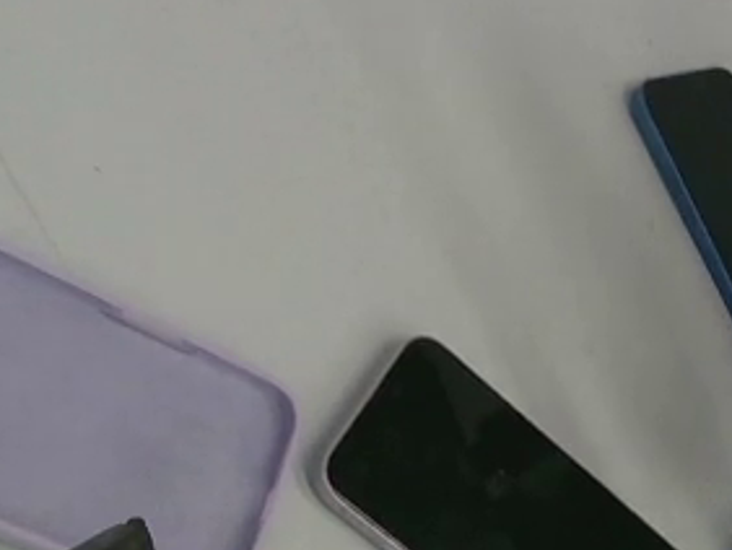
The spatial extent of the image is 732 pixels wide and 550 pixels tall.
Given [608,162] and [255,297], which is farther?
[608,162]

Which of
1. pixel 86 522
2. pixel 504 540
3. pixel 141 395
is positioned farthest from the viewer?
pixel 504 540

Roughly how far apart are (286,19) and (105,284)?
13.3cm

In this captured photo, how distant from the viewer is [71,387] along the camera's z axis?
29.3 centimetres

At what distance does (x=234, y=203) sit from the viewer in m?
0.348

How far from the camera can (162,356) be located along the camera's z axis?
31.2cm

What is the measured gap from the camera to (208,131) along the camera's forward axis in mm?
356

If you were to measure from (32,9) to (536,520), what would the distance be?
23.4 cm

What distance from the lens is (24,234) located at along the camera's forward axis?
0.311 meters

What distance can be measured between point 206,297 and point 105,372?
0.142ft

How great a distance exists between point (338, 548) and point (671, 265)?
0.205 meters

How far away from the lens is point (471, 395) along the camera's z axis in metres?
0.348

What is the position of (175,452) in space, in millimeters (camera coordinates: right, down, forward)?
(-56, 53, 301)

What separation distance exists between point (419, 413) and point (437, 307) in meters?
0.046

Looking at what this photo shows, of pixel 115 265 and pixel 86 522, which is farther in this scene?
pixel 115 265

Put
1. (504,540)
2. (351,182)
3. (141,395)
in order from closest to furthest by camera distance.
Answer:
(141,395)
(504,540)
(351,182)

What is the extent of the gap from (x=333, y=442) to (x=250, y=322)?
0.047 m

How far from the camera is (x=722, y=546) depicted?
378mm

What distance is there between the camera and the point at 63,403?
29.0 centimetres

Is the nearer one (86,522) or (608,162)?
(86,522)

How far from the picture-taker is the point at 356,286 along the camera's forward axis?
1.166ft

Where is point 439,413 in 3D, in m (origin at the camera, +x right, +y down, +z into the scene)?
(0.025, 0.047, 0.339)

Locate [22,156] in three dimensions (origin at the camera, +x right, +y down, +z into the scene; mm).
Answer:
(-103, -34, 322)
